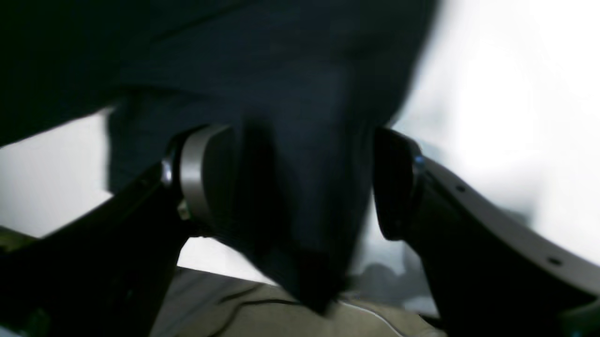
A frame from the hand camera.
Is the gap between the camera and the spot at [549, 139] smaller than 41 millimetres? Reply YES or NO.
NO
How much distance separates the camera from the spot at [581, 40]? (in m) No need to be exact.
It's about 0.08 metres away.
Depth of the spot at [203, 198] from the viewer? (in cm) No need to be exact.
The spot at [203, 198] sits about 8 centimetres away.
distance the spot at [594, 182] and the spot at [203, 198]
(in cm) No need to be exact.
Straight line: 13 centimetres.
